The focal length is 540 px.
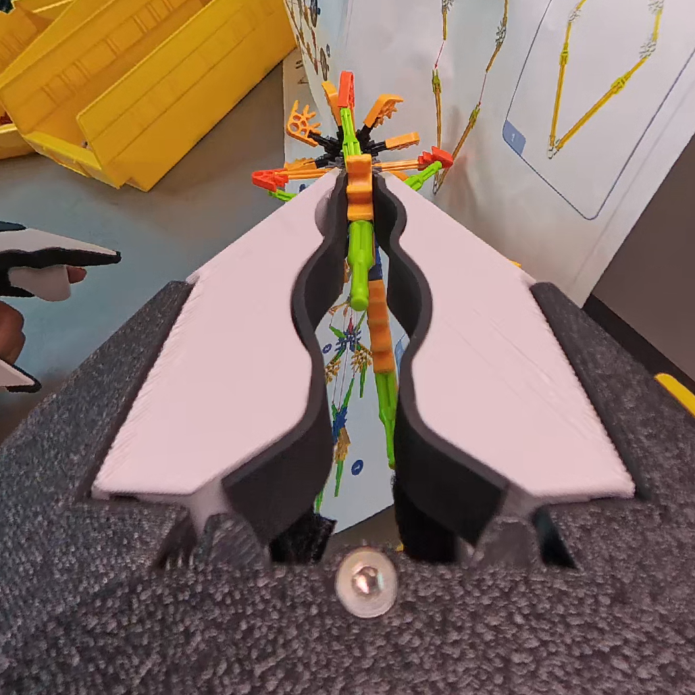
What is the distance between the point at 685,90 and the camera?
113 millimetres

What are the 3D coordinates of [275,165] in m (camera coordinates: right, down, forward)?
(-0.065, -0.172, 0.472)

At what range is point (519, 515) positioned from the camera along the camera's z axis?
2.64 inches

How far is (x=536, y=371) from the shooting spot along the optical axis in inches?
3.17

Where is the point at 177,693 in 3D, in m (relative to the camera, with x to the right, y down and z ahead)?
(-0.014, 0.027, 0.052)

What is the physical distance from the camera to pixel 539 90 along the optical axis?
0.153m

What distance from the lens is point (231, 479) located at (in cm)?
7.0

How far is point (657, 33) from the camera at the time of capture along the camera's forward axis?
115 mm

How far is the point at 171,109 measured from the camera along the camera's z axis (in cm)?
49.6

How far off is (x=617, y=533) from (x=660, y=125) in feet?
0.340

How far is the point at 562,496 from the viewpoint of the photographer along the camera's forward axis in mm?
68

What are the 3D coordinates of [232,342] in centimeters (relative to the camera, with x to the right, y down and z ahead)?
(-1.7, -0.2, 8.6)

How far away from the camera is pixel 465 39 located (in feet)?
0.603
